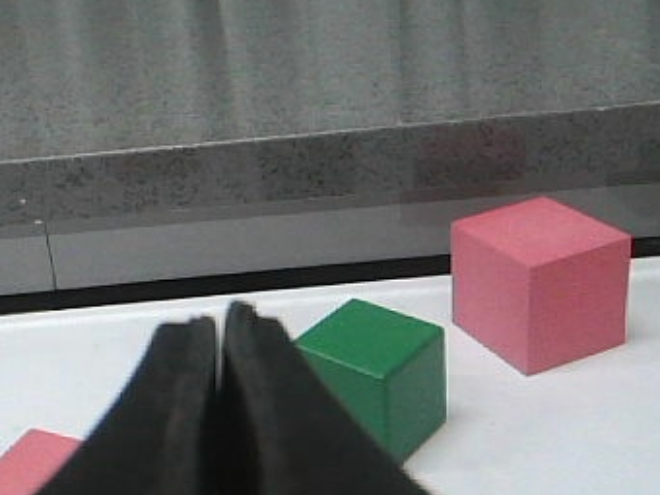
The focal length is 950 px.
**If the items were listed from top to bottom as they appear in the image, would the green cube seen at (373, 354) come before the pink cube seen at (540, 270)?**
no

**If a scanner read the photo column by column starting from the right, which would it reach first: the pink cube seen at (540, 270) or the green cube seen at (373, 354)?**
the pink cube

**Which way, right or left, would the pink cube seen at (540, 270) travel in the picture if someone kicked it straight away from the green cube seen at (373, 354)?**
right

